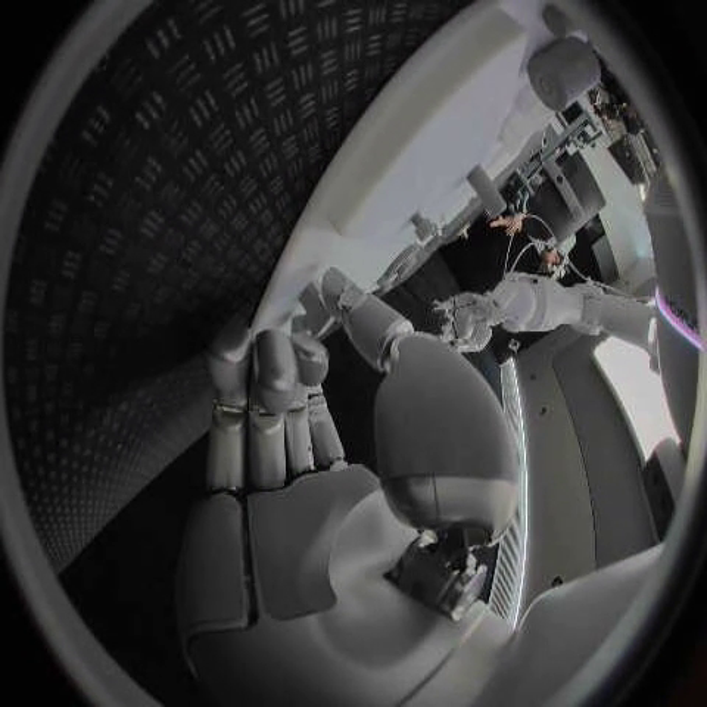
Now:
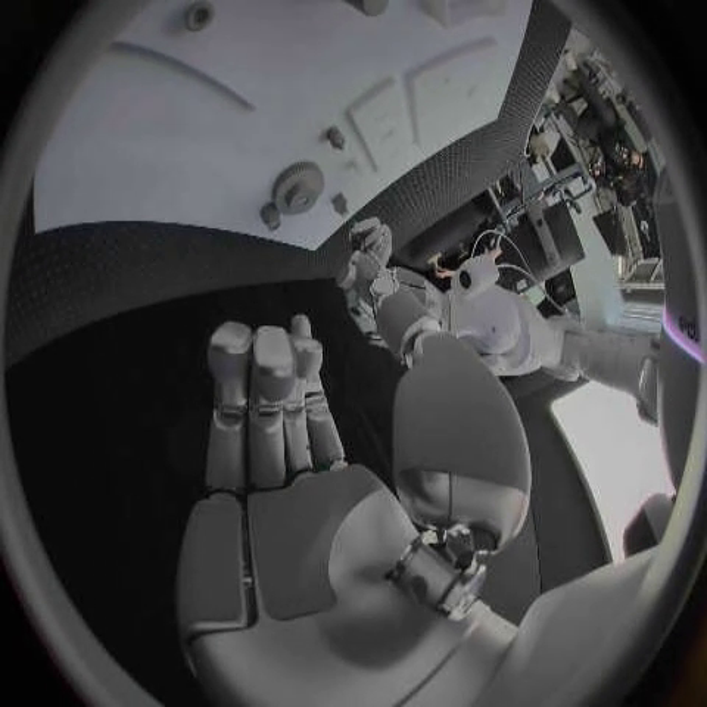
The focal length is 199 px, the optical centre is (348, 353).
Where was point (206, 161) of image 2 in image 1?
[362, 276]
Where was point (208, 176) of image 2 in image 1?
[358, 282]
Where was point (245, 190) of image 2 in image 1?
[372, 278]
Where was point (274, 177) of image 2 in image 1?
[390, 263]
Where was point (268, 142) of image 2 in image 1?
[396, 249]
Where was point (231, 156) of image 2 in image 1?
[375, 267]
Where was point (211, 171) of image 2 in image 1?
[361, 280]
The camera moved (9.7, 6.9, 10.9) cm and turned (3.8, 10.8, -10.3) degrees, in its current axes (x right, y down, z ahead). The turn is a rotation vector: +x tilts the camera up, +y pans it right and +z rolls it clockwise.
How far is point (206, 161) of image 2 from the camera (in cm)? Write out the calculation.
Same point in image 1: (362, 276)
Lens distortion: too large to triangulate
Depth by eye ≈ 10.5 cm
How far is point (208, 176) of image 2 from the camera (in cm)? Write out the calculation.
Same point in image 1: (358, 282)
Lens distortion: too large to triangulate
Depth by eye ≈ 11.7 cm
